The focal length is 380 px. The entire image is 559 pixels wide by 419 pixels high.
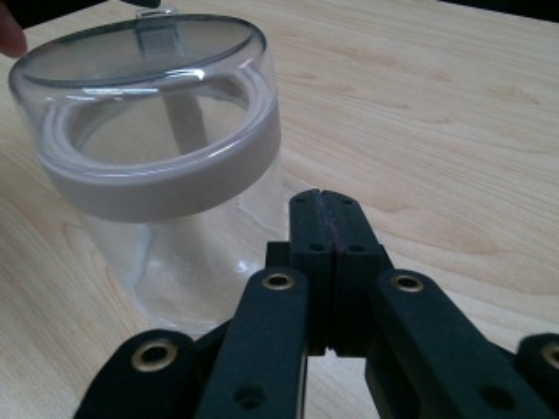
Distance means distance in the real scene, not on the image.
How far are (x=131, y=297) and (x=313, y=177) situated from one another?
12.3cm

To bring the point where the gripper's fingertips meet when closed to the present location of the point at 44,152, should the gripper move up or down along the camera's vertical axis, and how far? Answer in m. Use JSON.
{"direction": "up", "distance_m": 0.023}

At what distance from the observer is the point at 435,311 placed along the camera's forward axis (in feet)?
0.21

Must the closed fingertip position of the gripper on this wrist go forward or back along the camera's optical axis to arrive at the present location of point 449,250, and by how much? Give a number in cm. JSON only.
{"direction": "forward", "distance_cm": 7.9}

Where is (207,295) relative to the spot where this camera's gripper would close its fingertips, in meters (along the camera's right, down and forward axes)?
(-0.045, 0.034, 0.066)

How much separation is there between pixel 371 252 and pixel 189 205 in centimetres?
5.5

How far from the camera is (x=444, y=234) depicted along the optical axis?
19.8 centimetres

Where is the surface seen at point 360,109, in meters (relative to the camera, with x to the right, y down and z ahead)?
(0.062, -0.076, 0.286)

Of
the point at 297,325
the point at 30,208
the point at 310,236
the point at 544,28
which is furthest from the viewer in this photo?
the point at 544,28

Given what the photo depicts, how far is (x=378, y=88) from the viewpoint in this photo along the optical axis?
306 millimetres

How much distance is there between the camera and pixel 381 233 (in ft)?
0.66

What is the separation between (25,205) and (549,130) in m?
0.35

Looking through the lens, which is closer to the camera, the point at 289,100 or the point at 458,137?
the point at 458,137

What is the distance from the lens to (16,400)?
0.15m

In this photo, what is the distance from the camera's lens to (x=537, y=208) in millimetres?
207

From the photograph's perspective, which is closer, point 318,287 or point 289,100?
point 318,287

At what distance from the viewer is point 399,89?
0.994 ft

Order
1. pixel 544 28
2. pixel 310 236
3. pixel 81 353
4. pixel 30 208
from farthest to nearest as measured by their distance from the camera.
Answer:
pixel 544 28 → pixel 30 208 → pixel 81 353 → pixel 310 236

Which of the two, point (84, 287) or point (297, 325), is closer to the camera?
point (297, 325)

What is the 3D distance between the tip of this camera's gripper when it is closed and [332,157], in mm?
143

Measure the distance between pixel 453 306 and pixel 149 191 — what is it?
7.9cm

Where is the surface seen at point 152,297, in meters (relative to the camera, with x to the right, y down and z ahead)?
(-0.059, 0.041, 0.179)

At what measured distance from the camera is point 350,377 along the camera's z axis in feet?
0.49

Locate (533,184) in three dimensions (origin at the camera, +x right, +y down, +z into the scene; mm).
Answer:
(151, -15, 220)

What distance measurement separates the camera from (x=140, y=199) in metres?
0.10

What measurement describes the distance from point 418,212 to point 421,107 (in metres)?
0.11

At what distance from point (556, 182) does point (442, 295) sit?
0.21m
